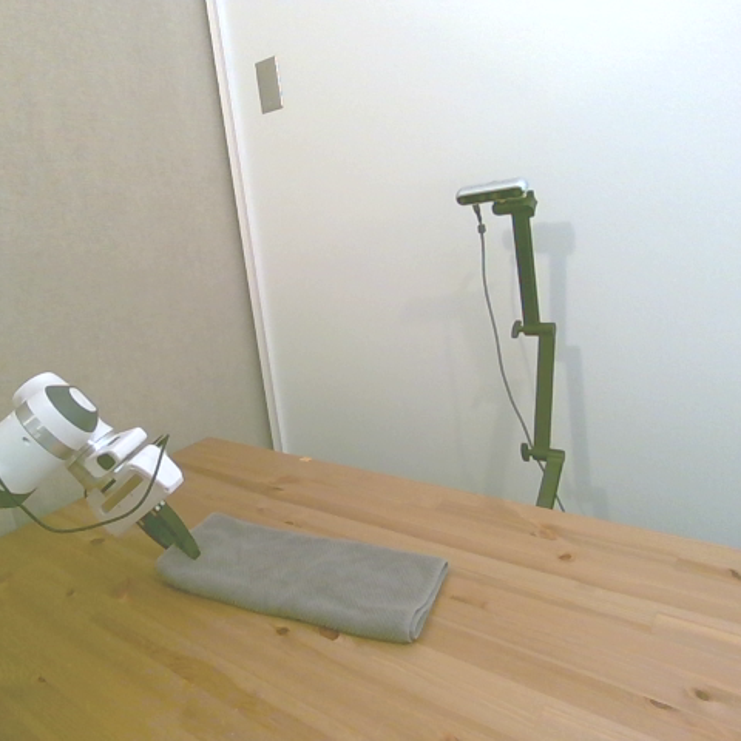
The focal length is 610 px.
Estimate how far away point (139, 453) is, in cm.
85.1
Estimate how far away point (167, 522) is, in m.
0.888
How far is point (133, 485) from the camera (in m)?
0.876
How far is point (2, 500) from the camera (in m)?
0.774
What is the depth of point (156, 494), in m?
0.856
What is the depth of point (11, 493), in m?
0.777
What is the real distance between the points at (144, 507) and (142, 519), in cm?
4.4
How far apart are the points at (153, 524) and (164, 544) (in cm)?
3.4
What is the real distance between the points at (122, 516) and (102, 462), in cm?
11.4
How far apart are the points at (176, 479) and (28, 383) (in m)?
0.250
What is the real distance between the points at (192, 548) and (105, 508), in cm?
15.3
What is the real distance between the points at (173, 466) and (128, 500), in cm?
9.8
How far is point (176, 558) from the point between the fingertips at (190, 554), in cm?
2.2
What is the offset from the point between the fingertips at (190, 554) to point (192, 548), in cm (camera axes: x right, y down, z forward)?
0.6, -1.5, -2.0
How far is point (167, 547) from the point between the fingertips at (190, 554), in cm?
3.7
